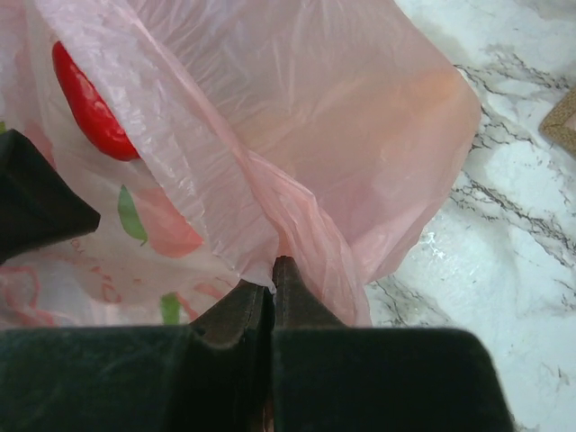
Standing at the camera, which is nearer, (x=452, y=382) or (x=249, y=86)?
(x=452, y=382)

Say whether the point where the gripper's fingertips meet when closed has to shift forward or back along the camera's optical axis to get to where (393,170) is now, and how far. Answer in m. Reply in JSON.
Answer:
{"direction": "forward", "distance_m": 0.113}

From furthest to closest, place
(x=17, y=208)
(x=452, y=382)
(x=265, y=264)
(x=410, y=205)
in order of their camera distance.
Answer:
(x=410, y=205) → (x=17, y=208) → (x=265, y=264) → (x=452, y=382)

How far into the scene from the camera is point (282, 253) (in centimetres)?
14.6

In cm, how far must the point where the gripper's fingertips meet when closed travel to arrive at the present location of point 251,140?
14.3

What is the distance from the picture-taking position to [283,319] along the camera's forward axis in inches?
3.17

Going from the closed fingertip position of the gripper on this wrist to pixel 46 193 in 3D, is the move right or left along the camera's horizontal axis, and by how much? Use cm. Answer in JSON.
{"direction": "left", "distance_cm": 12.9}

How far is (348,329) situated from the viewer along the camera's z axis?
3.4 cm

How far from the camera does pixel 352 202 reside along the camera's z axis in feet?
0.84

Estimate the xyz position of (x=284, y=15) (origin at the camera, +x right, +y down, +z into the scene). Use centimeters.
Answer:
(-0.4, -15.1, 26.1)

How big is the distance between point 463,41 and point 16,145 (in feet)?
0.99

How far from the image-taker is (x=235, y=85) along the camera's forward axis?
263 millimetres

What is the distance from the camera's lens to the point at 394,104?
26.6cm

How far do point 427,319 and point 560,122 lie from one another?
0.18m

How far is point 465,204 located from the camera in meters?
0.27

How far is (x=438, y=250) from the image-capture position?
27.7cm

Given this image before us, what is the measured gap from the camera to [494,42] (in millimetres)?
264

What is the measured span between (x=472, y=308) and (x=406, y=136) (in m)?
0.14

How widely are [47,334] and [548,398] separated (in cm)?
34.9

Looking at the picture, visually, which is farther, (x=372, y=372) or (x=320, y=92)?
(x=320, y=92)

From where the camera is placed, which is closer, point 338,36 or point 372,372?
point 372,372

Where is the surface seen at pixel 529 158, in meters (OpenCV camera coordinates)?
(0.181, -0.045, 0.264)

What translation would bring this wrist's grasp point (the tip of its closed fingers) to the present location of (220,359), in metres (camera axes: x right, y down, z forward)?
(-0.003, -0.002, -0.105)

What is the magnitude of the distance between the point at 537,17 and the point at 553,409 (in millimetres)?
297

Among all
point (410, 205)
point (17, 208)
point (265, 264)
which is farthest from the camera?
point (410, 205)

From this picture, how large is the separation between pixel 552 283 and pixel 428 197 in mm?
120

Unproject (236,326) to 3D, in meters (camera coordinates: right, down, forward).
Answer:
(-0.012, 0.024, 0.077)
